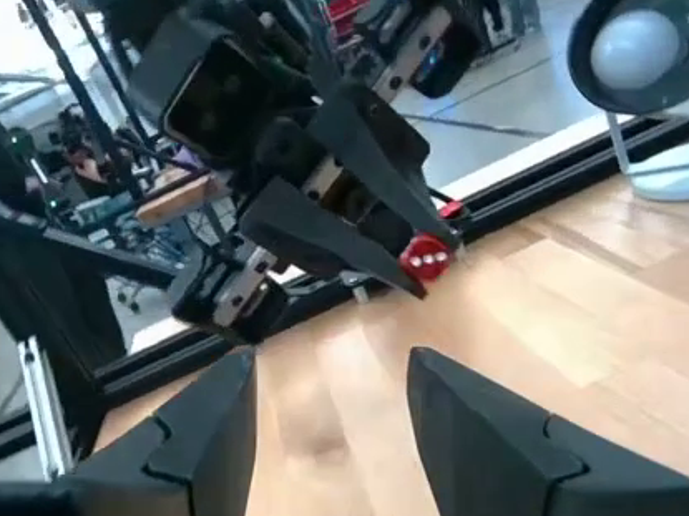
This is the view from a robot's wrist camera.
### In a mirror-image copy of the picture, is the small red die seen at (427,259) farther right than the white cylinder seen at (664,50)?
yes

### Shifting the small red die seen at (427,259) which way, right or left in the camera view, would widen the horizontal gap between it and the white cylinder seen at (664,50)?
left

